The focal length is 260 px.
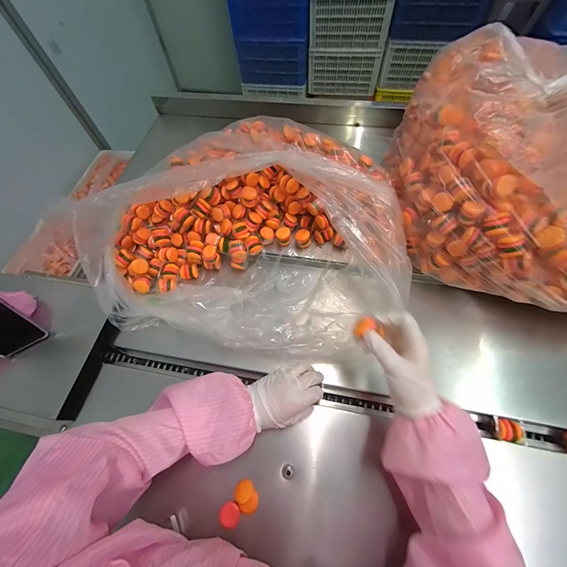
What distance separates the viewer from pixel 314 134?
19.21 inches

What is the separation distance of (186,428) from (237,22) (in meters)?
2.06

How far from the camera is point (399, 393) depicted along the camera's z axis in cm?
29.3

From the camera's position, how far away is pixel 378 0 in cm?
141.0

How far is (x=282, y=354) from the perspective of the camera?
442mm

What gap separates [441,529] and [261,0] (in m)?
2.16

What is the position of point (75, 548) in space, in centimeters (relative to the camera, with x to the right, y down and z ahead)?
(-17.1, 21.8, 21.5)

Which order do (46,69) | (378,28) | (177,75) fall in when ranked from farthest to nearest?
(177,75), (378,28), (46,69)

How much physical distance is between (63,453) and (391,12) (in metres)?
2.20

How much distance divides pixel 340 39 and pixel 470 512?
2169mm

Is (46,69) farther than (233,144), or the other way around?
(46,69)

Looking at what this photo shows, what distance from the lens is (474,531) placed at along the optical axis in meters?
0.25

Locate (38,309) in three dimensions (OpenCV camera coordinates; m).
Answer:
(-0.473, 0.050, 0.504)

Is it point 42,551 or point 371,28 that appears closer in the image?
point 42,551

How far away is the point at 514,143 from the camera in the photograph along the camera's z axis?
336mm

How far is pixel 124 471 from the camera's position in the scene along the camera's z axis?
1.004 feet

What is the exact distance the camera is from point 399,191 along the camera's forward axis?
0.49 m

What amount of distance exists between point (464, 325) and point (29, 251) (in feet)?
5.71

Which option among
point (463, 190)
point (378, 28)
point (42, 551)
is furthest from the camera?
point (378, 28)

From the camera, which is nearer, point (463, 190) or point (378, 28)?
point (463, 190)

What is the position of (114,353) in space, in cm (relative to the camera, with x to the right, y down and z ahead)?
(-33.4, 13.9, 51.6)

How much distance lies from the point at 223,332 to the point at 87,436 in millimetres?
207

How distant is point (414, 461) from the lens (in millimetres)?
270
